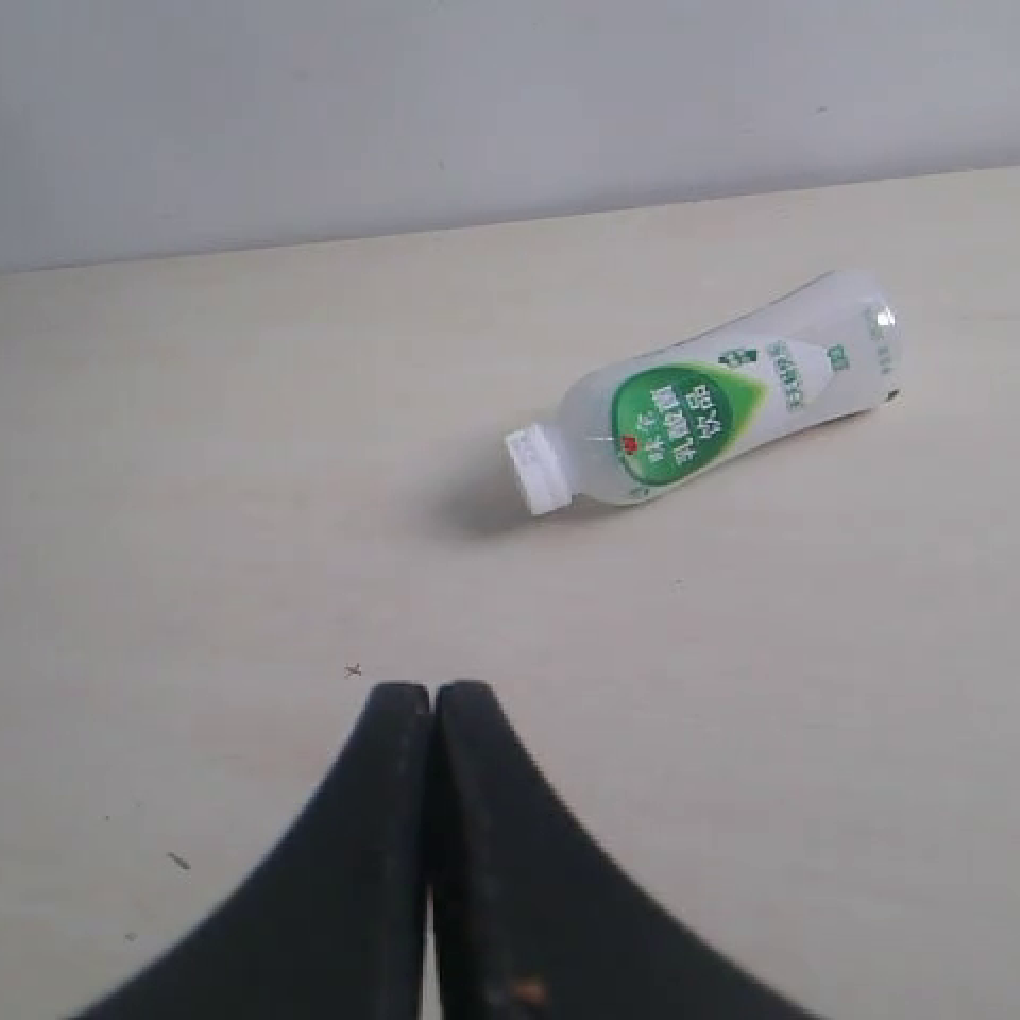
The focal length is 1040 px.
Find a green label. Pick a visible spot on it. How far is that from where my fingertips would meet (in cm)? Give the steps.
Where the fingertips would meet: pixel (439, 762), depth ≈ 12.0 cm
Green label: pixel (676, 413), depth ≈ 45.3 cm
Forward = object depth - fingertip depth = 45.3 - 12.0 = 33.3 cm
Right of the fingertips ≈ 10.7 cm
Down from the fingertips ≈ -5.7 cm
Straight-line distance = √(forward² + right² + down²) = √(33.3² + 10.7² + (-5.7)²) = 35.4 cm
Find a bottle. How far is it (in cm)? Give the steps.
Location: (808, 360)
Opposite edges: (517, 477), (896, 321)
Size in pixels = √((896 - 517)² + (477 - 321)²) = 410 px
Real size ≈ 17.4 cm
Distance = focal length × real size / size in pixels = 1040 × 17.4 / 410 = 44.1 cm
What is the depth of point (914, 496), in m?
0.446
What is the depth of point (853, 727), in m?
0.381
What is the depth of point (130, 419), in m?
0.710
